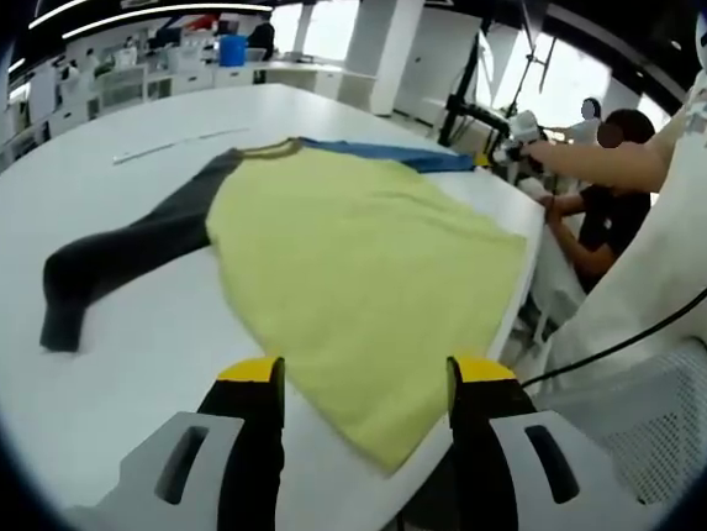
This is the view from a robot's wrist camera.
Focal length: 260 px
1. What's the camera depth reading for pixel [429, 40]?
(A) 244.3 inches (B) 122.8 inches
(B) 122.8 inches
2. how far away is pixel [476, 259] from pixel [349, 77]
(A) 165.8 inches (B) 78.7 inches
(A) 165.8 inches
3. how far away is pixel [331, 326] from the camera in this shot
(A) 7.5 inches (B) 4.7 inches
(A) 7.5 inches
